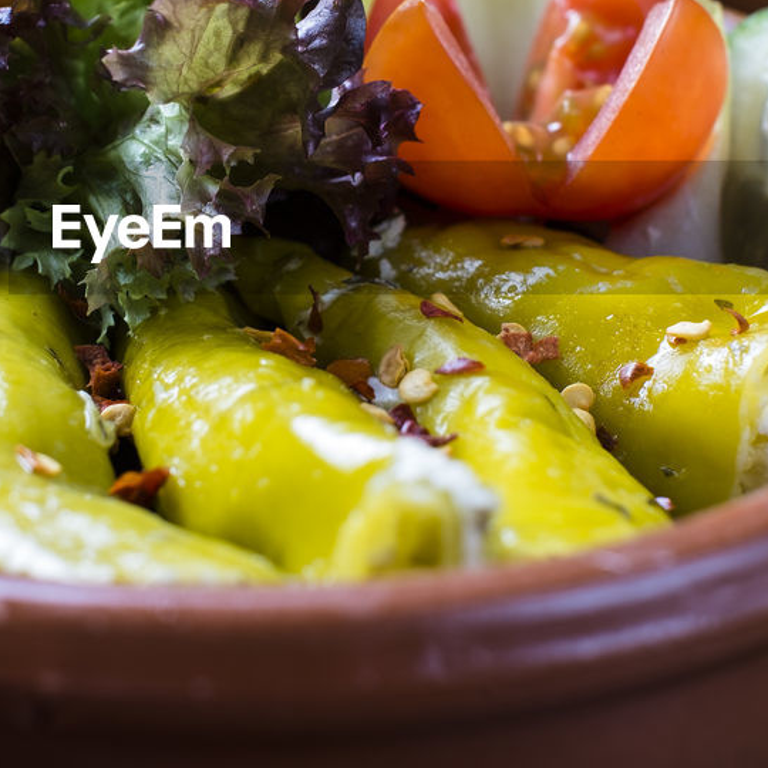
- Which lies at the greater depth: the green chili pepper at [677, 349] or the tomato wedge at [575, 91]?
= tomato wedge
